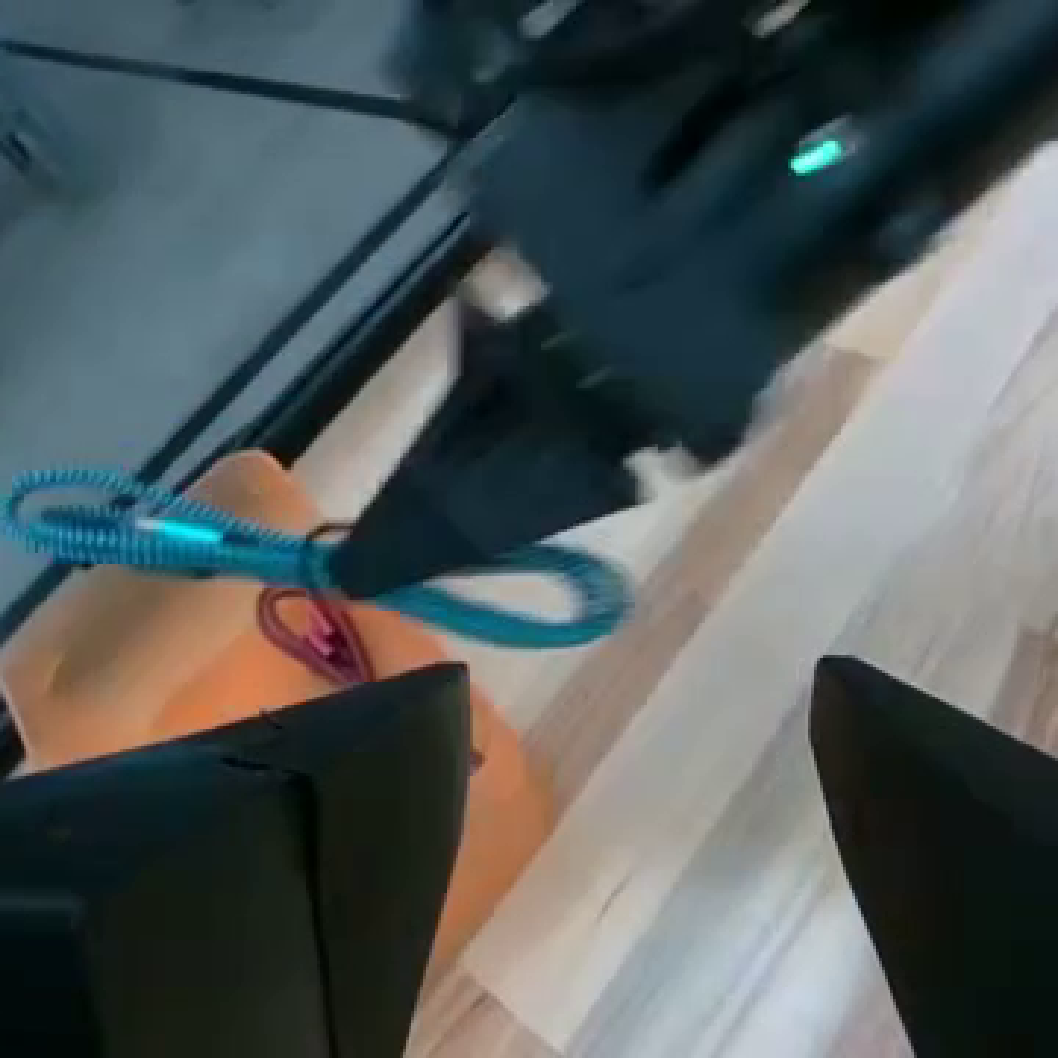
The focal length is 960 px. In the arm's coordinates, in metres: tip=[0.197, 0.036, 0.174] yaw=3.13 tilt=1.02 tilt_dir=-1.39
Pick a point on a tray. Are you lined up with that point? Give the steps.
Tray: at (160, 692)
Where the gripper would land if lowered vertically: (806, 1018)
Gap right in the picture ≈ -0.251 m
Gap up in the picture ≈ 0.142 m
Picture right, in the arm's axes = (cos(yaw), sin(yaw)) = (cos(3.13), sin(3.13)) = (-1.000, 0.012)
Picture up, in the arm's axes = (-sin(yaw), cos(yaw)) = (-0.012, -1.000)
Move = gap right × picture right + gap up × picture up = -0.251 × (-1.000, 0.012) + 0.142 × (-0.012, -1.000) = (0.249, -0.145) m
Target = tip + move = (0.197, 0.036) + (0.249, -0.145) = (0.446, -0.109) m
Distance to move = √(0.249² + (-0.145)²) = 0.288 m
Lined up (within 0.02 m)? 0.288 ≥ 0.02, so no
